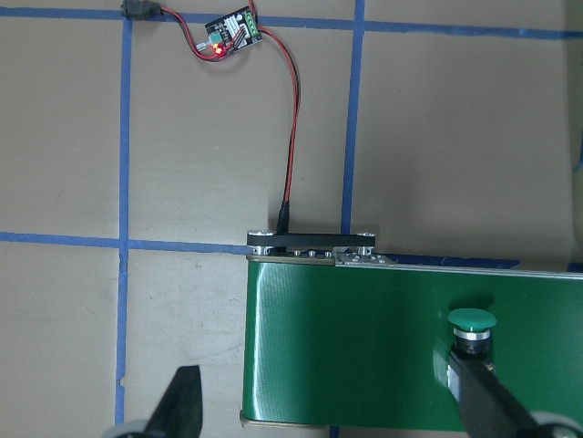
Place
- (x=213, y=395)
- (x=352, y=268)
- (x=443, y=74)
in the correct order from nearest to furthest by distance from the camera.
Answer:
(x=352, y=268) < (x=443, y=74) < (x=213, y=395)

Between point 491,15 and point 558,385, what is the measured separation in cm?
36.7

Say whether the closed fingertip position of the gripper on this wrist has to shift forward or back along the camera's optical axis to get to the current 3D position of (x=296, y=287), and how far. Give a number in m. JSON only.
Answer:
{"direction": "forward", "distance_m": 0.224}

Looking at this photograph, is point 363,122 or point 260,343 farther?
point 363,122

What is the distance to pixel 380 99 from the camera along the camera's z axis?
0.44 meters

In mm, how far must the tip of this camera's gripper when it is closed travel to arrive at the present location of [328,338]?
232

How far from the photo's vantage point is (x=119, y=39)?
0.44 m

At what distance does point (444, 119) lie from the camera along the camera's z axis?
17.39 inches

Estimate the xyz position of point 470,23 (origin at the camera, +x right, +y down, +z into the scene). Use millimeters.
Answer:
(182, -203, 434)

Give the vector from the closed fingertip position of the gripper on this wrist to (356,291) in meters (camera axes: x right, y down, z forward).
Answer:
(0.044, 0.007, 0.223)

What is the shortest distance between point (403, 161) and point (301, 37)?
16.6 cm

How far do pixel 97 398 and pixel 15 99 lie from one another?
13.29 inches

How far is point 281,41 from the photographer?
1.439ft

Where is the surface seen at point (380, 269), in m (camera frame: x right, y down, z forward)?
(0.078, 0.044, 0.382)

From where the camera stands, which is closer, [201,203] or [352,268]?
[352,268]

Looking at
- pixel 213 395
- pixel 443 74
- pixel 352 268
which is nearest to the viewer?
pixel 352 268

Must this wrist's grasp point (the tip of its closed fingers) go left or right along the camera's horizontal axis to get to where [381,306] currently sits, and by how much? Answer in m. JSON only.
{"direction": "right", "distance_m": 0.067}

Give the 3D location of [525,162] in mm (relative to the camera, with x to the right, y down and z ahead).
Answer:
(243, -61, 444)

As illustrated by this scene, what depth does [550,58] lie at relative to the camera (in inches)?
17.14

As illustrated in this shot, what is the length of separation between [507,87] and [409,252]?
0.20m

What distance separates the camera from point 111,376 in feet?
1.54

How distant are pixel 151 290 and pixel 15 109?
0.792 feet

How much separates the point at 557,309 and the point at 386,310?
0.15 meters

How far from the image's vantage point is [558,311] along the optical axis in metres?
0.38

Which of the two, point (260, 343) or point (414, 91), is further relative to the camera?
point (414, 91)

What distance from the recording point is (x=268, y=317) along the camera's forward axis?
386mm

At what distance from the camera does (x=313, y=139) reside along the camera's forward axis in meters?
0.45
